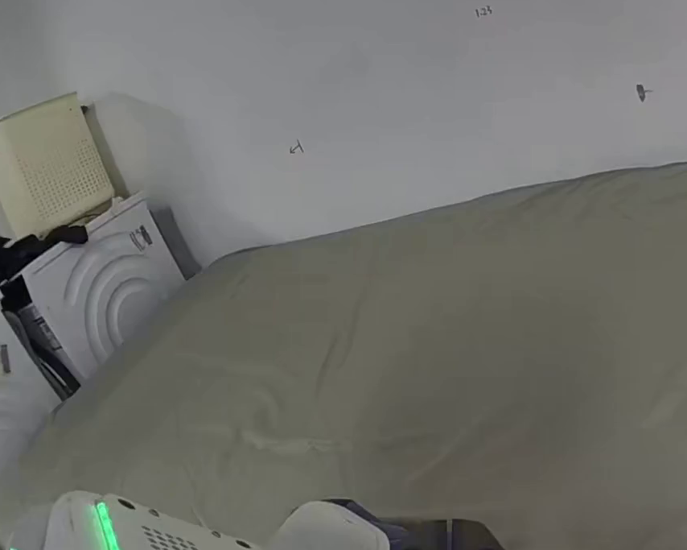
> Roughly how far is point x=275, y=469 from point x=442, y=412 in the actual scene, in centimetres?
21 cm
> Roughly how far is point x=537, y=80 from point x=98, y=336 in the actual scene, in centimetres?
142 cm
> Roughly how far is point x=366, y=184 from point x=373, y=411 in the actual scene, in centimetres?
92 cm
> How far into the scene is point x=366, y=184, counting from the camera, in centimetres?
134 cm
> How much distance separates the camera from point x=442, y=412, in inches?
19 in
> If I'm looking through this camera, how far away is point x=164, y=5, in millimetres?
1329 mm
